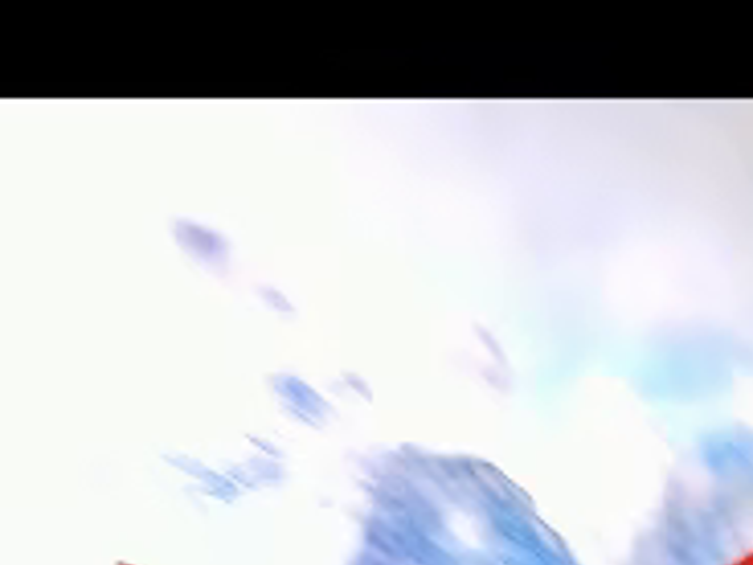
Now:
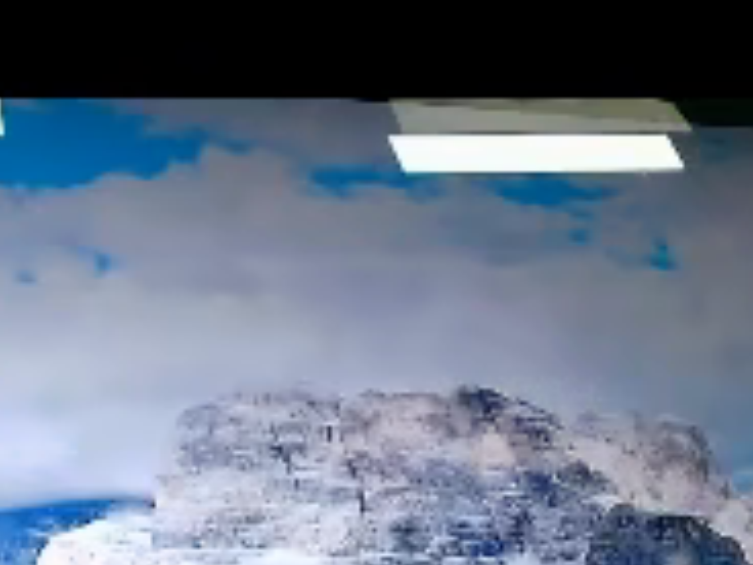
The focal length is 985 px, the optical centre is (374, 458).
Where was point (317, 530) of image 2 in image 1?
out of view
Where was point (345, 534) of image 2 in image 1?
out of view
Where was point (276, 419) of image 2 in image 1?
out of view
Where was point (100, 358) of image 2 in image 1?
out of view
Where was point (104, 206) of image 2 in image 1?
out of view
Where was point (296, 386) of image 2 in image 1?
out of view
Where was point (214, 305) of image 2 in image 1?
out of view
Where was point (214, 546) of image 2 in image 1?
out of view
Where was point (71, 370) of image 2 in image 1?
out of view
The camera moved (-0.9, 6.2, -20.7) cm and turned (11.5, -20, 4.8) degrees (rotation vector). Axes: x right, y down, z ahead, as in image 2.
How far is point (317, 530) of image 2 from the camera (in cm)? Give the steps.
In image 1: out of view, so can't triangulate
Depth ≈ 56.7 cm
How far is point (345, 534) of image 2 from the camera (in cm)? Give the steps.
In image 1: out of view, so can't triangulate
Depth ≈ 57.0 cm
